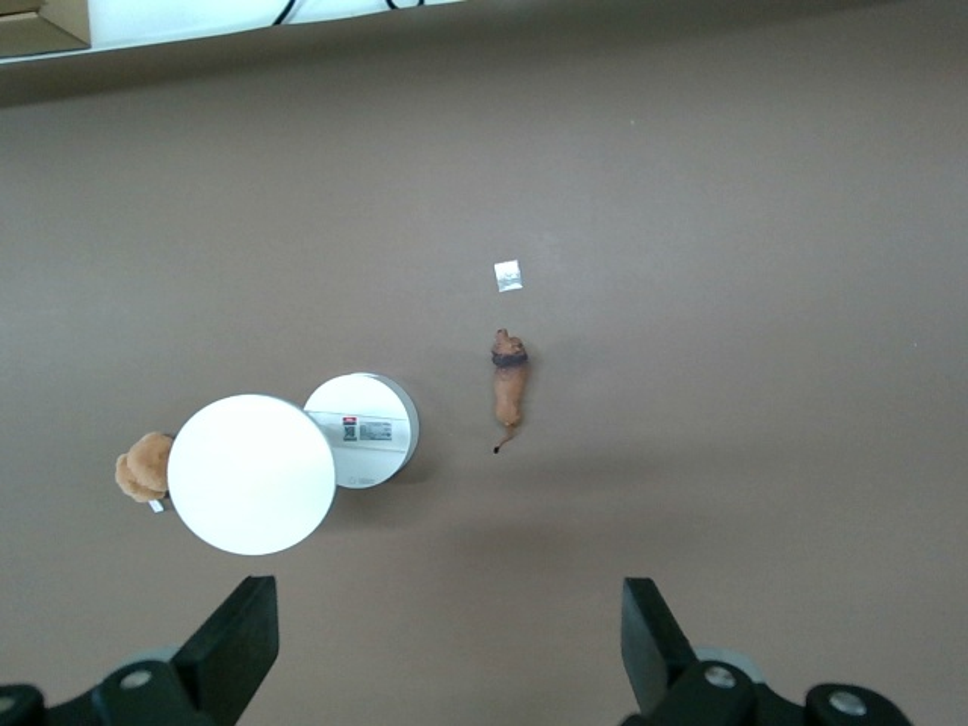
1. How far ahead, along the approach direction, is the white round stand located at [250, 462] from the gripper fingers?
252 mm
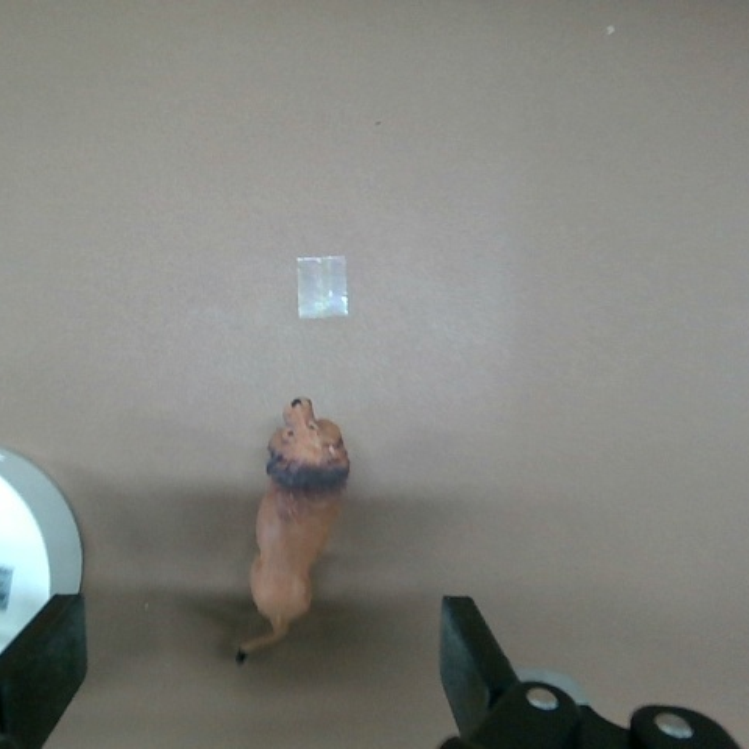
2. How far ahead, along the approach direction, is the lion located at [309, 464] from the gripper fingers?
59 mm
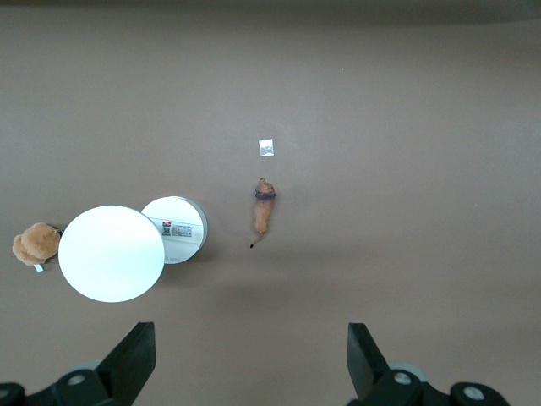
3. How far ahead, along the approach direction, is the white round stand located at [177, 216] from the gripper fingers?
406 mm
